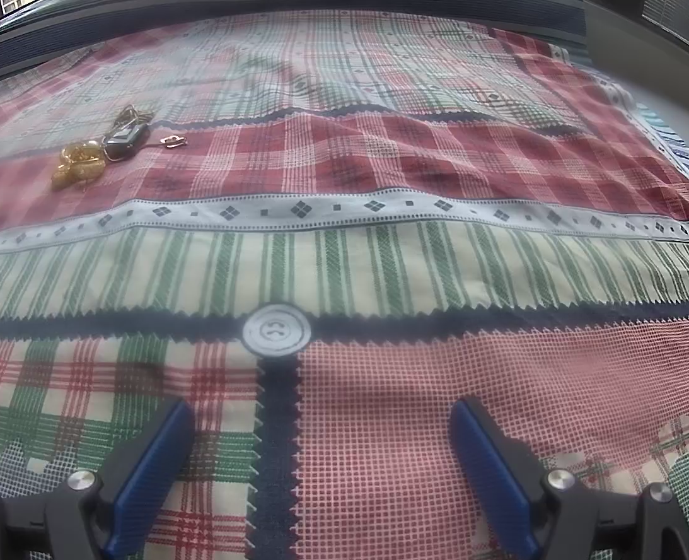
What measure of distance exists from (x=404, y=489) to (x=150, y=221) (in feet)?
0.51

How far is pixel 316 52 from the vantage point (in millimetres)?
350

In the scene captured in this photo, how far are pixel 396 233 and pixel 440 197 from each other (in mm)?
38

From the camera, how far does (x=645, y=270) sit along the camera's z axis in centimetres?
16.8

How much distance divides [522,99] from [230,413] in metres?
0.34

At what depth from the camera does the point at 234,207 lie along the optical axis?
0.18 meters

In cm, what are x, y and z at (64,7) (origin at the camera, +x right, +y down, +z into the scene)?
(-44.1, -45.2, 38.1)

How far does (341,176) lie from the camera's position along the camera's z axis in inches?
7.69

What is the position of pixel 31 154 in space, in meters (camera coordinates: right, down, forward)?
(-0.256, -0.107, 0.230)

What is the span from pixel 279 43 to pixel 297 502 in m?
0.45

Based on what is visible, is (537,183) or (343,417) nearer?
(343,417)

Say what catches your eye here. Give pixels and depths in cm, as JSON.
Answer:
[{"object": "plaid bedspread", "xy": [389, 249], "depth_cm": 16.5}]

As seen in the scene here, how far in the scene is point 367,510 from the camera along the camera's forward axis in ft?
0.31

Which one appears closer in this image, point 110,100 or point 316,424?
point 316,424

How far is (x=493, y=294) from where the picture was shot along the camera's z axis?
0.495 ft

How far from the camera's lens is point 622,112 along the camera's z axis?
1.103ft

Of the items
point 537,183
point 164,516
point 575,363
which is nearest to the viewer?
point 164,516

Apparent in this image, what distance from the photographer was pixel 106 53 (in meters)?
0.40
